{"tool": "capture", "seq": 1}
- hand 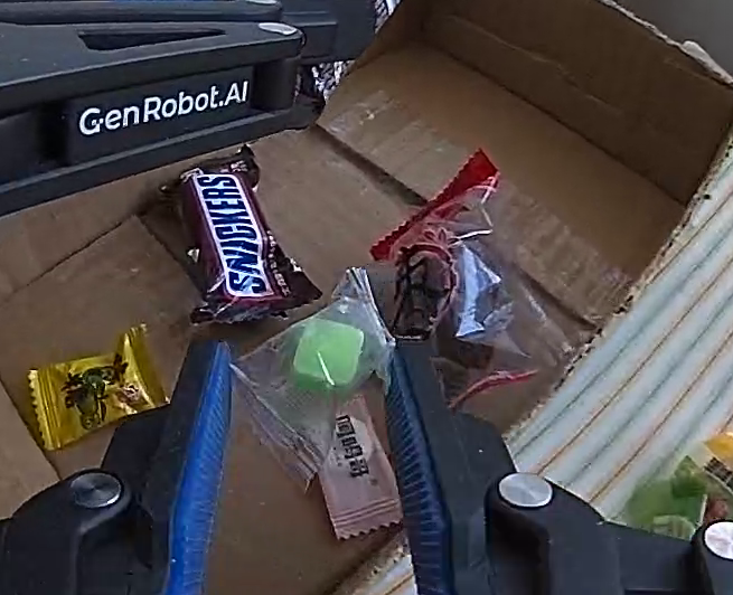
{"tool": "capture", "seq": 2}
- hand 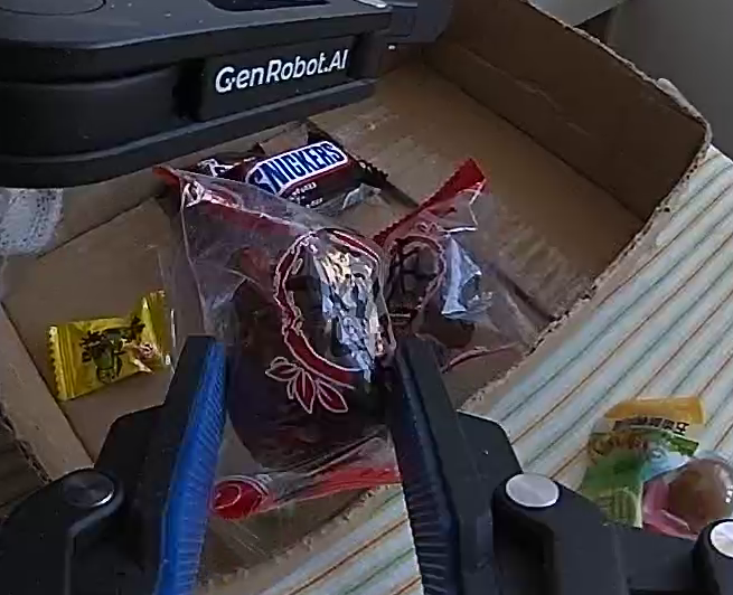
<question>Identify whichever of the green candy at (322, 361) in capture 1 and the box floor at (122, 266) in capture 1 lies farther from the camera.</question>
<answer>the box floor</answer>
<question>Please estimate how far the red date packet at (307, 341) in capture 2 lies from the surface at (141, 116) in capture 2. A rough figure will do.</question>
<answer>About 5 cm apart.</answer>
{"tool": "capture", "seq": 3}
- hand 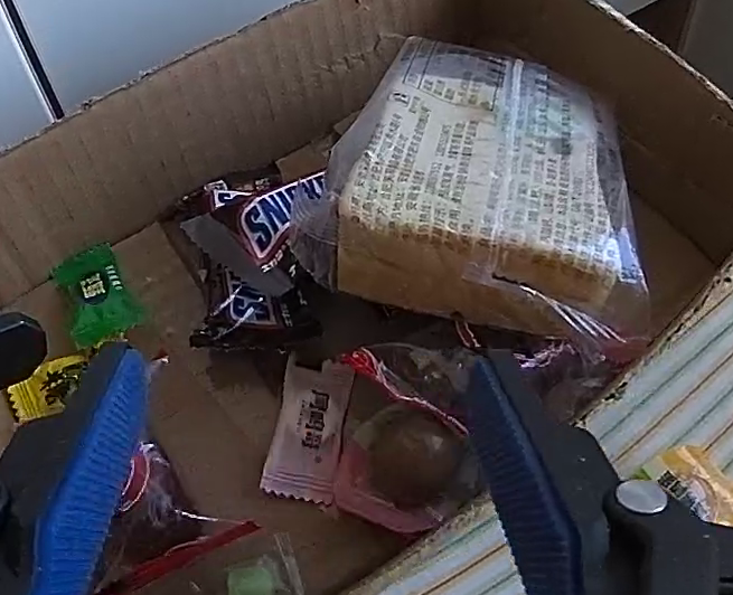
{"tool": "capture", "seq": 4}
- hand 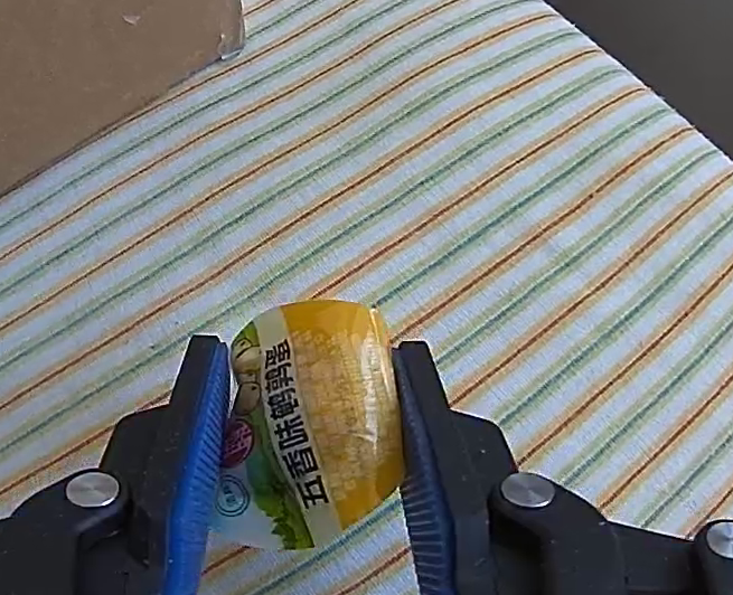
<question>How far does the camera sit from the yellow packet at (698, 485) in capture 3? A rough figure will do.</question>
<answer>Maybe 19 cm.</answer>
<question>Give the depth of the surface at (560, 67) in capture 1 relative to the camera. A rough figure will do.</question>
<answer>That's 26 cm.</answer>
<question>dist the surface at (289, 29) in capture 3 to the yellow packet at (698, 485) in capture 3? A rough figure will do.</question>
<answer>My estimate is 21 cm.</answer>
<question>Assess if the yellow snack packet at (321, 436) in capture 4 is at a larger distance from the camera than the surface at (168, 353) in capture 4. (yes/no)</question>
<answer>no</answer>
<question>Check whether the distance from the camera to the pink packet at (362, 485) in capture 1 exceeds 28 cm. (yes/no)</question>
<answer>no</answer>
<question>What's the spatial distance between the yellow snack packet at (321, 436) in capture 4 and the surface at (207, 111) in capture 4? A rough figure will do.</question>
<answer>Estimated: 11 cm.</answer>
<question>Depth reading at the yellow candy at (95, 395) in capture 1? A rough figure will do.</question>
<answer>Close to 20 cm.</answer>
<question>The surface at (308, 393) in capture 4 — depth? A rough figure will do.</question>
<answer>I'd say 10 cm.</answer>
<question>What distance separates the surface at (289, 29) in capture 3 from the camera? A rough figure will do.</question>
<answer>24 cm or so.</answer>
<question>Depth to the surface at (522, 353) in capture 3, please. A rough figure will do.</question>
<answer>The depth is 19 cm.</answer>
